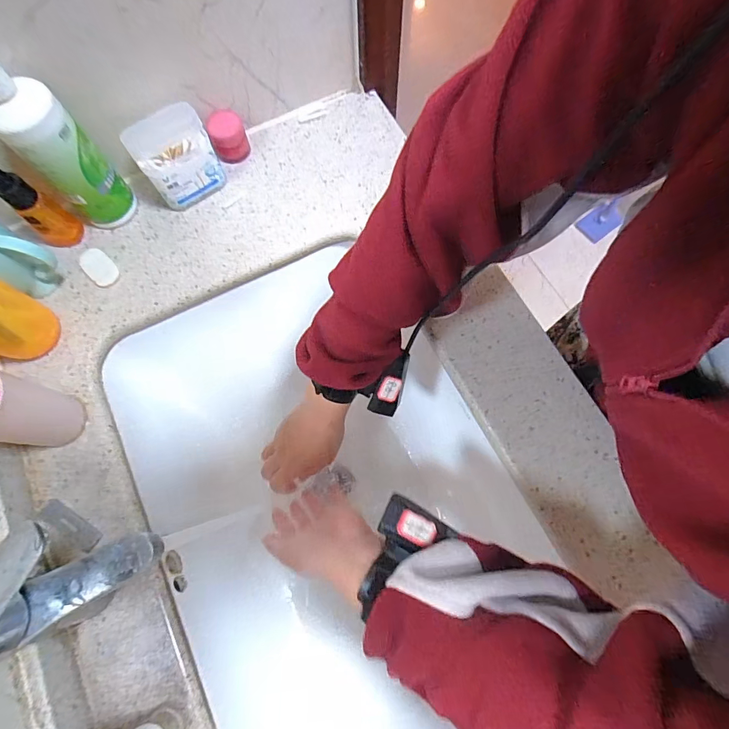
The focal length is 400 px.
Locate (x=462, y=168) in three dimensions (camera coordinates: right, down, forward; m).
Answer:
(0.059, -0.118, 0.241)

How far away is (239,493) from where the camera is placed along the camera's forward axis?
1.787 ft

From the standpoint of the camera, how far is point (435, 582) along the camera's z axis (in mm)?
275

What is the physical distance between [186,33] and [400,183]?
1.184 ft

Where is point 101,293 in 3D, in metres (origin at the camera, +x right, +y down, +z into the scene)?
(-0.328, -0.088, 0.499)

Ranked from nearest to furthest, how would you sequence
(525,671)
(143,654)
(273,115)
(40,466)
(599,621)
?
(525,671)
(599,621)
(143,654)
(40,466)
(273,115)

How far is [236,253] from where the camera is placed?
51.5 cm

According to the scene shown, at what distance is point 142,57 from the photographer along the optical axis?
43.9 centimetres

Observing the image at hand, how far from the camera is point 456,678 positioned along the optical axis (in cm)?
26.3

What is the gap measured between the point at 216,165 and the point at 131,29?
0.143 metres

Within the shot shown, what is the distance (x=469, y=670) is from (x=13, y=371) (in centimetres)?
56.3

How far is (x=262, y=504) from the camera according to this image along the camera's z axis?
1.794 ft

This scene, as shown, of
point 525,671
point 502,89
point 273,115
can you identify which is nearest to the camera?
point 502,89

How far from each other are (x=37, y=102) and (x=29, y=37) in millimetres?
66

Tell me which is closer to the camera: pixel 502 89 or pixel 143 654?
pixel 502 89

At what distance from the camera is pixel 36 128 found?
15.35 inches

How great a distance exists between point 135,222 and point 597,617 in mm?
649

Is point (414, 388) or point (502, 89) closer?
point (502, 89)

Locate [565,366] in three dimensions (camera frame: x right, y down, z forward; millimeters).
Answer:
(229, 3, 455)

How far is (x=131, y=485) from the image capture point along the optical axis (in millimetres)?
436

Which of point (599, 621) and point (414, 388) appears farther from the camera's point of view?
point (414, 388)

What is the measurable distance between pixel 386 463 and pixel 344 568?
0.757 ft

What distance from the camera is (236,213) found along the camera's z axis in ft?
1.746
